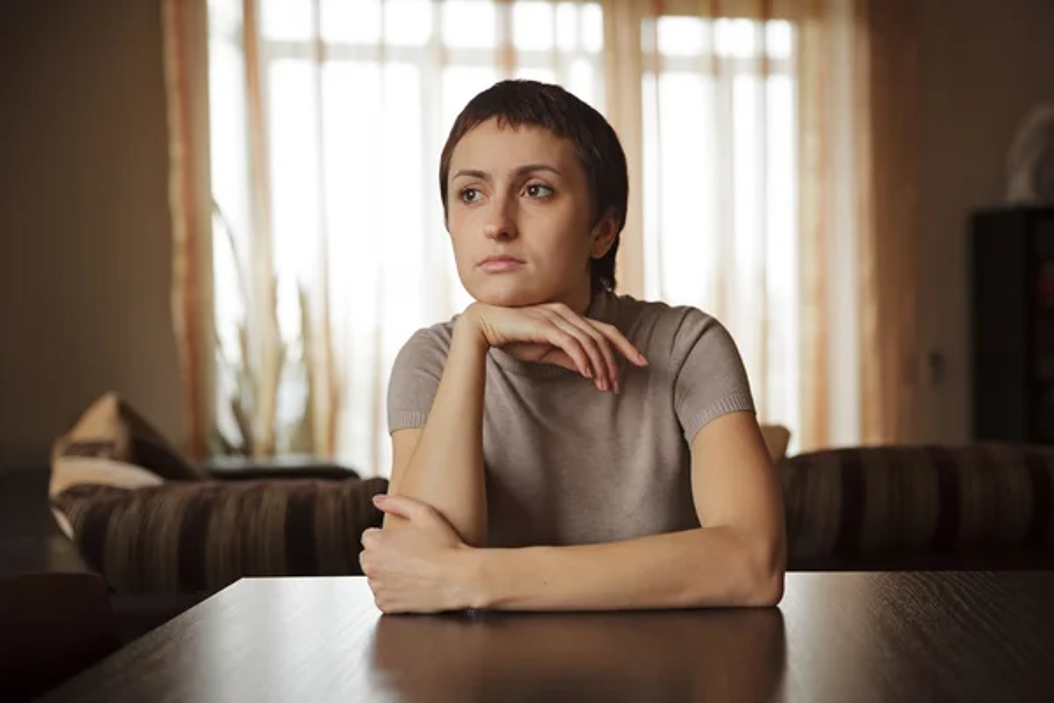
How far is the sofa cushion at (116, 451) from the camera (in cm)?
229.3
